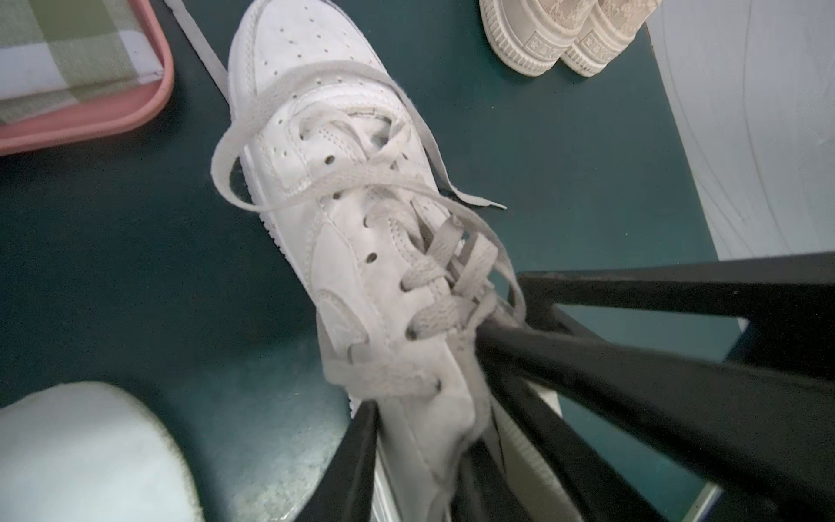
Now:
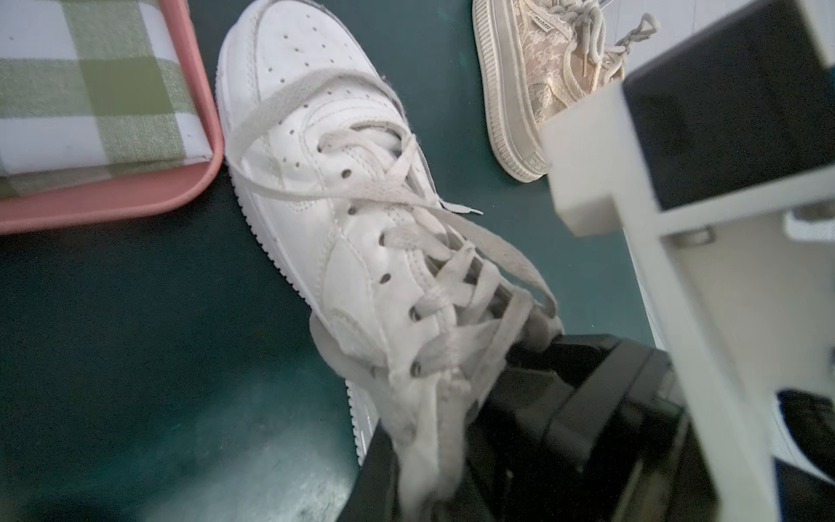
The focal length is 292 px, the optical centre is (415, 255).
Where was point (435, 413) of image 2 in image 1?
moved
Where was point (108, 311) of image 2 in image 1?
[104, 223]
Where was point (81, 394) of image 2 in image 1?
[95, 289]
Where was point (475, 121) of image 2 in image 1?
[466, 10]
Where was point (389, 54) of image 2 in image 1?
out of view
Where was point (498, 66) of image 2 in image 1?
out of view
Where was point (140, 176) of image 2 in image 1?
[102, 98]
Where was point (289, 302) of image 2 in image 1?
hidden
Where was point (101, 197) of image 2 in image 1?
[70, 118]
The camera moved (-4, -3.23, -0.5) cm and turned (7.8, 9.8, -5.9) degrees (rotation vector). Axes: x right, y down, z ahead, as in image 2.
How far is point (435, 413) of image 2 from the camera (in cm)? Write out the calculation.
Match in image 1: it moved, so can't triangulate
Depth: about 6.8 cm
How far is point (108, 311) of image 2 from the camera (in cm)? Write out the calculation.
Match in image 1: (104, 223)
Lens distortion: small
With the camera's turn undone = (104, 223) rotated by (-7.8, -9.8, 5.9) degrees = (-17, 218)
Parallax in x = -17 - 108 = -125 px
Pixels from centre = -17 - 415 = -432 px
Depth = (focal length * move right - pixels from centre * move ahead) / parallax = (292 * (-4) - (-432) * (-0.5)) / (-125) = (-1168 - 216) / (-125) = -1384 / (-125) = 11.1 cm
